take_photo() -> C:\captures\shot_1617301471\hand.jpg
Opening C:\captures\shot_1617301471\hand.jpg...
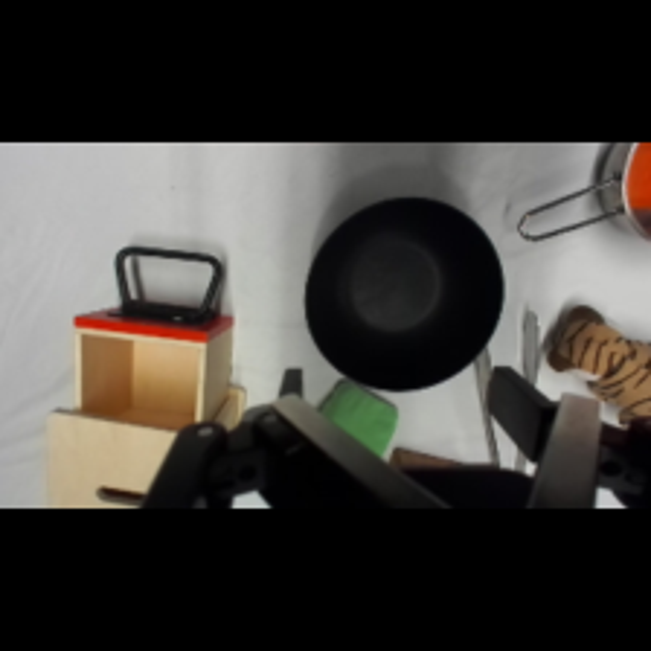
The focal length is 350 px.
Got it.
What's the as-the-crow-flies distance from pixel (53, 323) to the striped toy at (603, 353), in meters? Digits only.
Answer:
0.590
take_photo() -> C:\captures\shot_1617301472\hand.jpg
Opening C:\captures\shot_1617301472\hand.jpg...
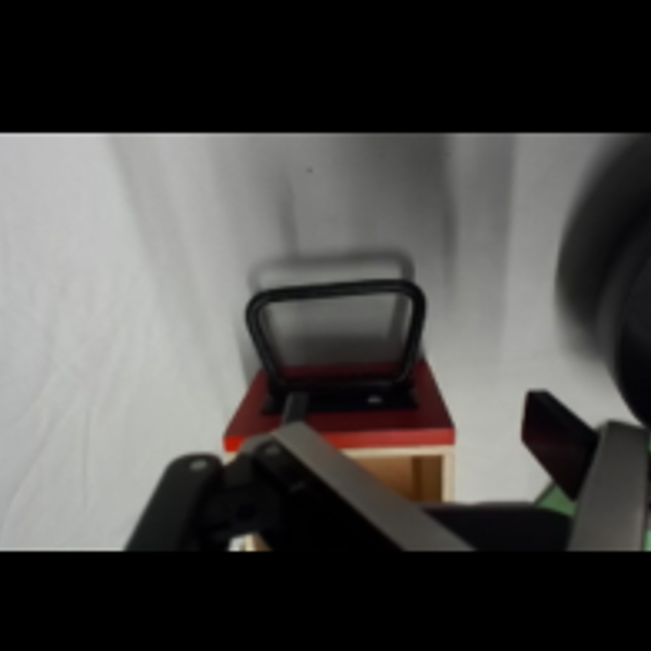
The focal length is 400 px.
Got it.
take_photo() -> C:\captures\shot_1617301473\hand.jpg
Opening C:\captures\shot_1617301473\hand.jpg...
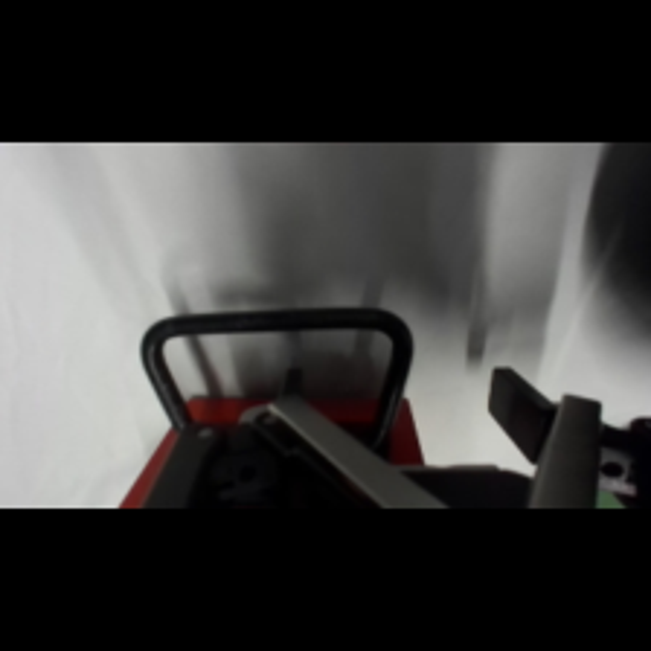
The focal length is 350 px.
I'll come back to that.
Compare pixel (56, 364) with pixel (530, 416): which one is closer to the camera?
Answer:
pixel (530, 416)
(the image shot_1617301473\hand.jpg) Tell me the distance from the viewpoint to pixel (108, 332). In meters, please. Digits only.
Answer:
0.177
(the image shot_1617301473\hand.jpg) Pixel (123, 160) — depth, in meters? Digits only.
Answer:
0.140
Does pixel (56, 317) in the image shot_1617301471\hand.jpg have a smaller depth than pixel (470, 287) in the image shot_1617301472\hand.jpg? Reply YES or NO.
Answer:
NO
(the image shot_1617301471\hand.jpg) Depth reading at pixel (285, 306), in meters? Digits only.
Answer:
0.389
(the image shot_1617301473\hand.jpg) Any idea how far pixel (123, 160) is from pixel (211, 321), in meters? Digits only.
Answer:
0.074
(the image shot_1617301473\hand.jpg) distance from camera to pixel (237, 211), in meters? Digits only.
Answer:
0.148
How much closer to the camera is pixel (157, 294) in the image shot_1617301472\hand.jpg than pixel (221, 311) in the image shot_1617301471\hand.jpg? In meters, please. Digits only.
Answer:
0.123
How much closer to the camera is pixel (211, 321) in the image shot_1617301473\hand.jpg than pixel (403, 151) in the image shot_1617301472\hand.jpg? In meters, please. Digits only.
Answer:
0.095
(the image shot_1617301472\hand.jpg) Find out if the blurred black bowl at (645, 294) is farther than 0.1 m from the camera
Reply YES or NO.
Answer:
YES
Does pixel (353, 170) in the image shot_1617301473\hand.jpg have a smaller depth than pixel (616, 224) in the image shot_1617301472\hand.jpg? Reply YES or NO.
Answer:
YES
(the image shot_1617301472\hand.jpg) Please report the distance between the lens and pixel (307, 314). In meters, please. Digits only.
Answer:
0.268
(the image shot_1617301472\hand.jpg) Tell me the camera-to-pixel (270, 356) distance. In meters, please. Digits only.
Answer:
0.238
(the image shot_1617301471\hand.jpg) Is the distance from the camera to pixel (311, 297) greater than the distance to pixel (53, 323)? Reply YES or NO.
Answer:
NO
